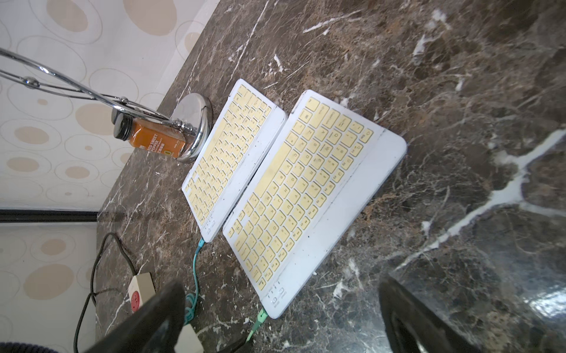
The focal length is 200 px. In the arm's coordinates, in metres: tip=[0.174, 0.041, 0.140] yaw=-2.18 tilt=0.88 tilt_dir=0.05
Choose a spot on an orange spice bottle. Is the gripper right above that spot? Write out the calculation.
Orange spice bottle: at (150, 136)
Where the gripper would land: (363, 250)
Offset right in the picture ≈ -0.328 m
Offset up in the picture ≈ 0.160 m
Picture right, in the arm's axes = (cos(yaw), sin(yaw)) = (cos(-2.18), sin(-2.18)) = (-0.572, -0.820)
Picture up, in the arm's axes = (-sin(yaw), cos(yaw)) = (0.820, -0.572)
Move = offset right × picture right + offset up × picture up = -0.328 × (-0.572, -0.820) + 0.160 × (0.820, -0.572) = (0.319, 0.177) m
New position = tip + move = (0.174, 0.041) + (0.319, 0.177) = (0.493, 0.218) m
Distance to move = √(0.319² + 0.177²) = 0.365 m
Lined up (within 0.02 m)? 0.365 ≥ 0.02, so no
